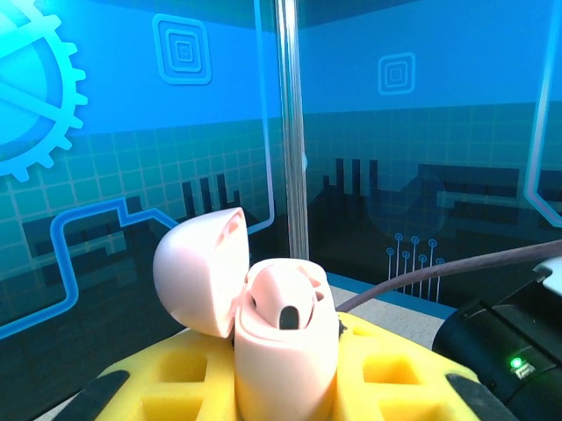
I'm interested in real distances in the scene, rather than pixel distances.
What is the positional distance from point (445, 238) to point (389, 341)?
2.300ft

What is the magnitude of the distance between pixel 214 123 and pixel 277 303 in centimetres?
68.2

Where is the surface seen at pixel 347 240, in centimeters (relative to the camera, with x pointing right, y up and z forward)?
(16.6, -7.7, 85.9)

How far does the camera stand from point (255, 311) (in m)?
0.064

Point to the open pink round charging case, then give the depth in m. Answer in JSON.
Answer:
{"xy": [281, 338], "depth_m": 0.057}

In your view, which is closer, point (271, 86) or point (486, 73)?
point (486, 73)

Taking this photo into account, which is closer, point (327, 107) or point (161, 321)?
point (161, 321)

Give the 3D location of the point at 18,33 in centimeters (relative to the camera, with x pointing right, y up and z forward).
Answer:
(-34.5, 23.2, 44.6)

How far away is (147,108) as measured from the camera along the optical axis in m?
0.589

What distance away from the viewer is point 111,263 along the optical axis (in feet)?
1.881

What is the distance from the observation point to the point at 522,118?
1.847 feet

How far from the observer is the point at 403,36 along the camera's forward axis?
2.134 ft

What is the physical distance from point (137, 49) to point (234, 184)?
32.0 cm

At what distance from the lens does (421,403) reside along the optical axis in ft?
0.176

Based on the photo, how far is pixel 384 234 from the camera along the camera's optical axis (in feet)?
2.585

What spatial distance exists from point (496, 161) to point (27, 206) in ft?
2.478

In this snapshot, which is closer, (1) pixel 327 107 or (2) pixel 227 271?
(2) pixel 227 271

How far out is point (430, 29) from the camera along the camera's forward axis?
61.6 centimetres
